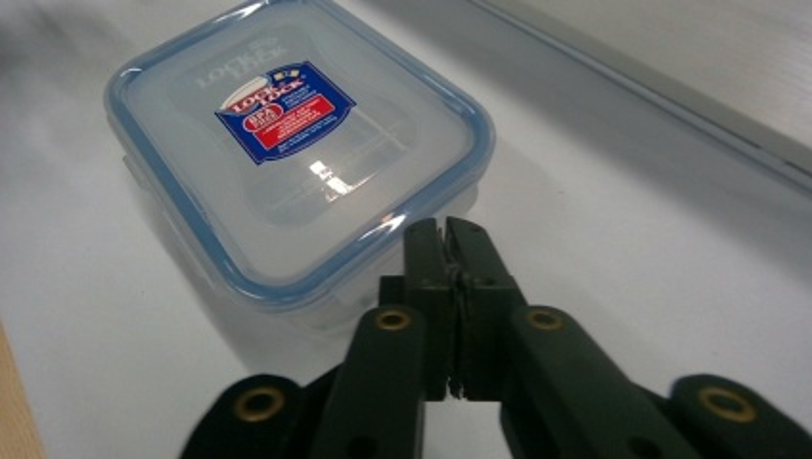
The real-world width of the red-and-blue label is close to 3.5 cm.
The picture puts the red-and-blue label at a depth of 12.6 cm.
